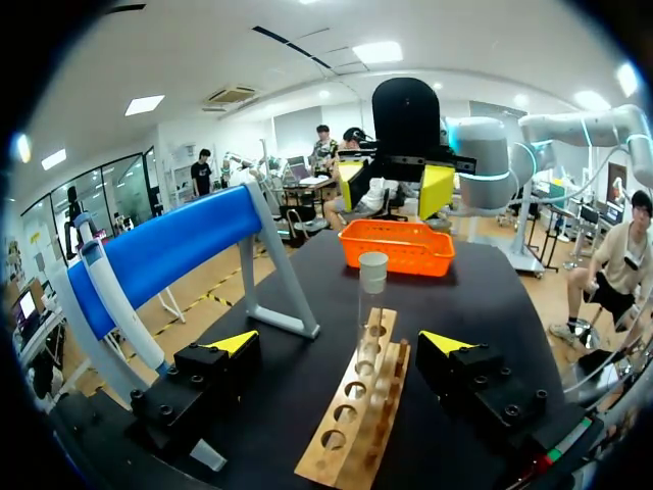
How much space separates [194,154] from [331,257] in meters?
4.581

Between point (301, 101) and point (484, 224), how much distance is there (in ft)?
15.293

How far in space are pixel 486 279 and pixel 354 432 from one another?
500 millimetres

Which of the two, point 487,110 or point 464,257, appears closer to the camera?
point 464,257

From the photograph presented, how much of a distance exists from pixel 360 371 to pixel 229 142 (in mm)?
5865

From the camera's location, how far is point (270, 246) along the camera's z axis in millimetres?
305

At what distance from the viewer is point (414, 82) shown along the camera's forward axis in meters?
0.146

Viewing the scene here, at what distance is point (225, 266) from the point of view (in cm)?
233.4

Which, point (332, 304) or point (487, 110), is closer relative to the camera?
point (332, 304)

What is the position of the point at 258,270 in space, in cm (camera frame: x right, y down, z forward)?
(-84.0, 16.1, 223.0)

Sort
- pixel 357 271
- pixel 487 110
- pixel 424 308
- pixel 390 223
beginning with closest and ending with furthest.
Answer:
1. pixel 424 308
2. pixel 357 271
3. pixel 390 223
4. pixel 487 110

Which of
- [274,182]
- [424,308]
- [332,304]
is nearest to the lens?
[424,308]

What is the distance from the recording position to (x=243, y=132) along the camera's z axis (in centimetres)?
478.8

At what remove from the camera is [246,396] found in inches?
10.01

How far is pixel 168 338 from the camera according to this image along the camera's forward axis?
127.0 centimetres

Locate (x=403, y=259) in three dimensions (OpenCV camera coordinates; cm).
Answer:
(16.2, 1.2, 51.0)

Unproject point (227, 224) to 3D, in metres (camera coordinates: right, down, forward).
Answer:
(-0.136, -0.038, 0.243)

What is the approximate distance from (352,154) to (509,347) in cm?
40.2

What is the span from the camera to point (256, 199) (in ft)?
0.932

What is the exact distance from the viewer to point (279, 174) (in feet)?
10.017

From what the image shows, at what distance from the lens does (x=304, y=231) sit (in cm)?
162.2

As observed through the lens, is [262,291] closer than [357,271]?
Yes

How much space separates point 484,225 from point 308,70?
3.893 meters
